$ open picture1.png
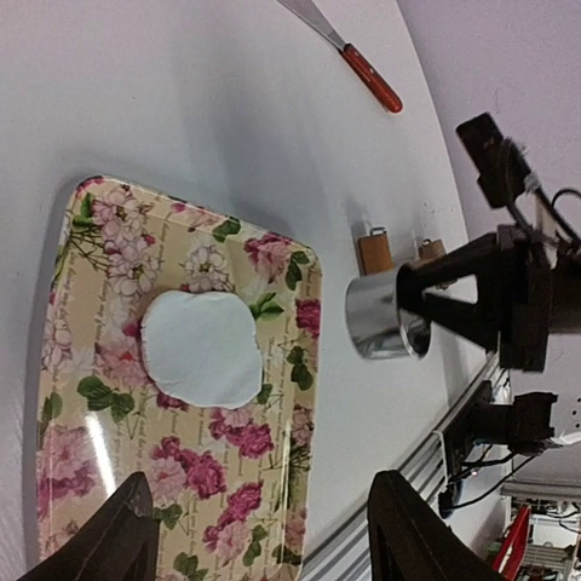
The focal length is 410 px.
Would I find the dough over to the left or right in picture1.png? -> left
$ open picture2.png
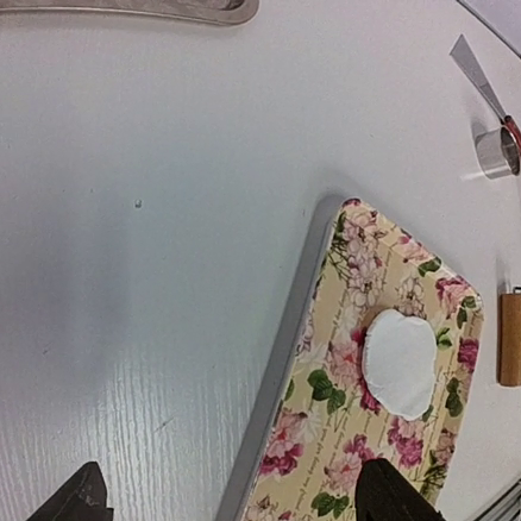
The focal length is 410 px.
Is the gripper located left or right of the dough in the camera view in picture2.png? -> left
